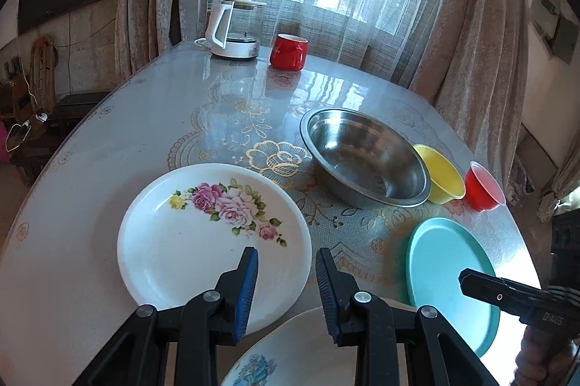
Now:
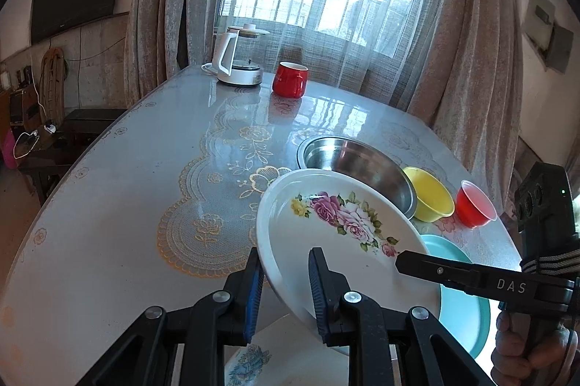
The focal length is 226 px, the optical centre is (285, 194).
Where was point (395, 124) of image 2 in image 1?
[399, 101]
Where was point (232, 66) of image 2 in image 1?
[227, 39]
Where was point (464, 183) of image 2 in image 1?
[473, 164]
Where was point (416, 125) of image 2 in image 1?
[420, 103]
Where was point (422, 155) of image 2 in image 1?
[427, 133]
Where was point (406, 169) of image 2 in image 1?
[416, 147]
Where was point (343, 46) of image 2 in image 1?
[343, 21]
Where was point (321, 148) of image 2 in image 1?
[326, 120]
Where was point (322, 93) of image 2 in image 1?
[321, 67]
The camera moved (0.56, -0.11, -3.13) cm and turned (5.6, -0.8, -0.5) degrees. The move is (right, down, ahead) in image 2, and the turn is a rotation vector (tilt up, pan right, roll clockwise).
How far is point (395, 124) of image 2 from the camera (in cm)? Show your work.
Same point in image 1: (399, 101)
Lens distortion: too large to triangulate
Depth ≈ 64.9 cm
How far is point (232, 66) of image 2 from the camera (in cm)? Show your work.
Same point in image 1: (227, 39)
Lens distortion: too large to triangulate
Depth ≈ 52.5 cm
